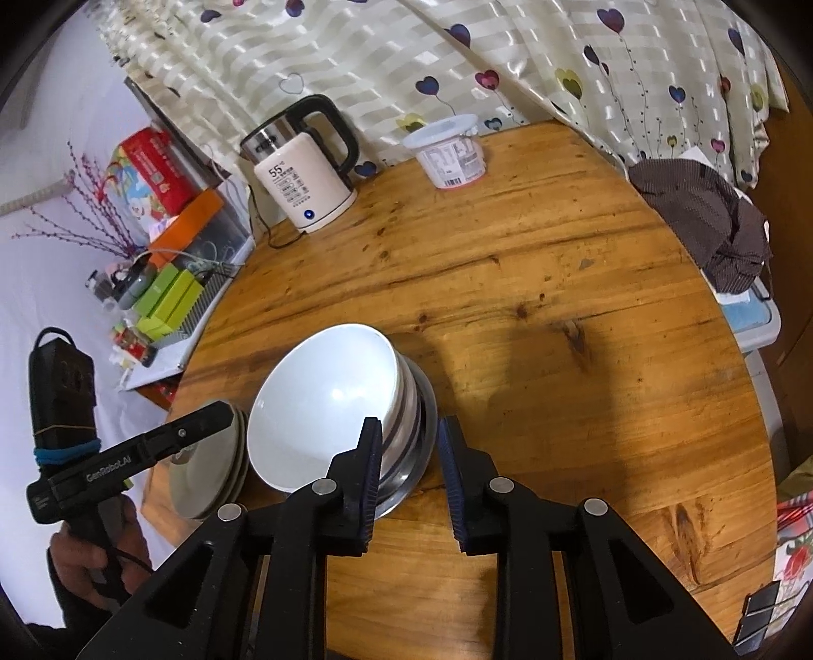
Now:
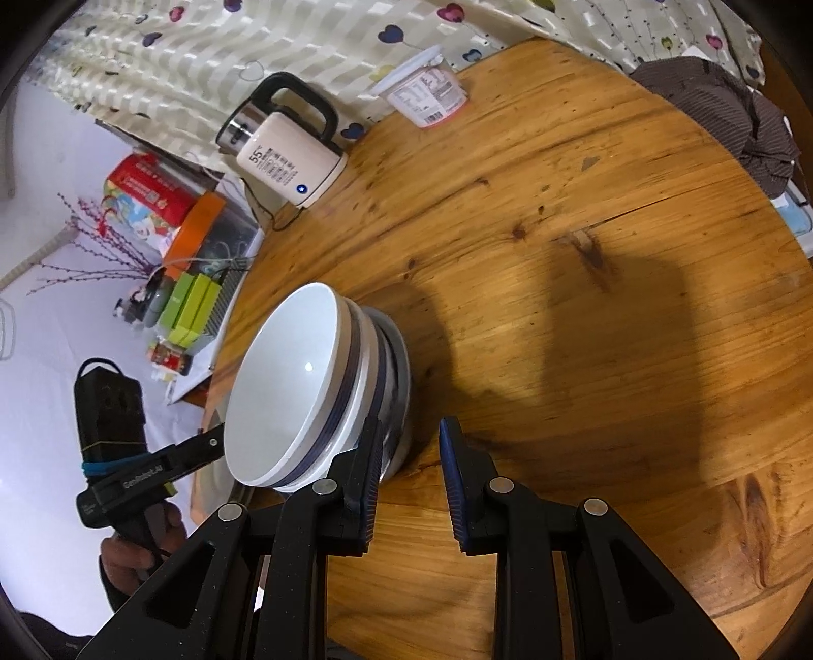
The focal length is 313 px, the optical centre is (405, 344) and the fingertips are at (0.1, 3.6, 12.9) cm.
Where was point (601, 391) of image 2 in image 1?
[573, 442]
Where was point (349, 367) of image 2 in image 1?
[401, 405]
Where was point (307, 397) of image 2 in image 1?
[327, 423]
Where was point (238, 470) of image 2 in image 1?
[269, 476]
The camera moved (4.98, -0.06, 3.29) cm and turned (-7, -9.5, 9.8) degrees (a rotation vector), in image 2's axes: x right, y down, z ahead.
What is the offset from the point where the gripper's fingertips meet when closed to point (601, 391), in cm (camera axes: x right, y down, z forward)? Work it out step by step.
In image 1: (573, 442)
Lens distortion: too large to triangulate
Estimated depth: about 11.5 cm
Right of the camera: about 8.5 cm
Down from the camera: about 2.0 cm
Offset = (right, down, depth) - fingertips = (8.5, 2.0, 11.5) - (0.1, 3.6, 12.9) = (8.4, -1.6, -1.4) cm
Between the fingers? no
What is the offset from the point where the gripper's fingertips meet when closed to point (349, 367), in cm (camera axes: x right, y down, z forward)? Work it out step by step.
In image 1: (401, 405)
Lens distortion: small
Corrected for the turn = (401, 405) rotated by (7, 9.5, -9.8) degrees = (460, 362)
Disparity in x = 460 - 349 = 111 px
Pixels from centre = 460 - 405 = 55 px
Depth = (focal length * move right - pixels from centre * move ahead) / disparity = (313 * 4.98 - 55 * 3.29) / 111 = (1558.74 - 180.95) / 111 = 1377.79 / 111 = 12.4 cm
Right of the camera = (x - centre x) * depth / focal length = (349 - 405) * 12.4 / 313 = -2.2 cm
Down from the camera = (y - centre y) * depth / focal length = (367 - 344) * 12.4 / 313 = 0.9 cm
Offset = (right, down, depth) - fingertips = (-2.2, 0.9, 12.4) - (0.1, 3.6, 12.9) = (-2.3, -2.7, -0.5) cm
Between the fingers? no
